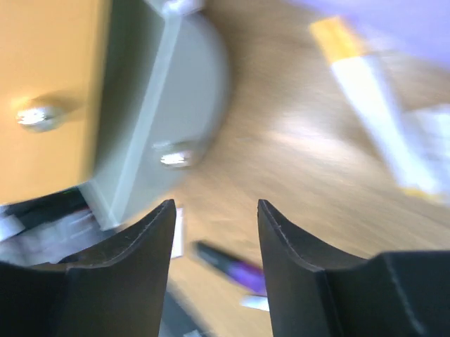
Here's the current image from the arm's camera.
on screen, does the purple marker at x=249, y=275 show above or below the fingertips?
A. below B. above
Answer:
A
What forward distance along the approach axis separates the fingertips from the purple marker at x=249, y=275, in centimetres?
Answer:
1.4cm
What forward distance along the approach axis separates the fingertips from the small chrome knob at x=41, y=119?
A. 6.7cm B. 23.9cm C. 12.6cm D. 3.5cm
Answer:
A
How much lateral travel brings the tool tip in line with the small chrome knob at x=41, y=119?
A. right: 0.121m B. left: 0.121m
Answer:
B
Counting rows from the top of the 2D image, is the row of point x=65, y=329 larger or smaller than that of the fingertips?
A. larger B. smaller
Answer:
A
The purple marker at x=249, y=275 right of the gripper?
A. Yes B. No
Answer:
A
